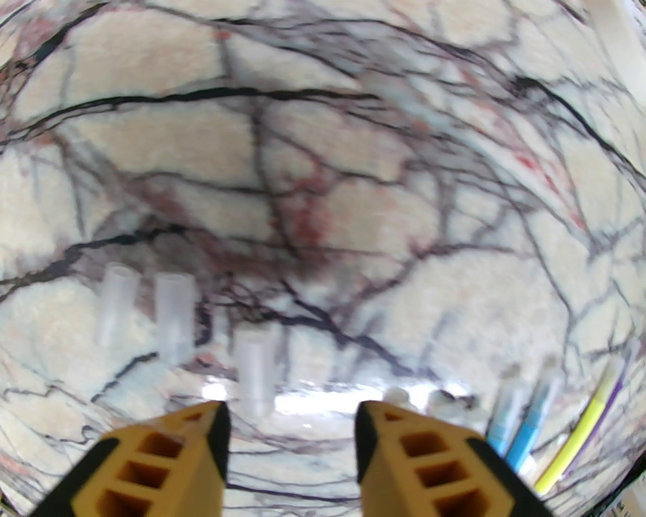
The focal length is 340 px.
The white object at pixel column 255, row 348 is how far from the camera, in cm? About 13.6 cm.
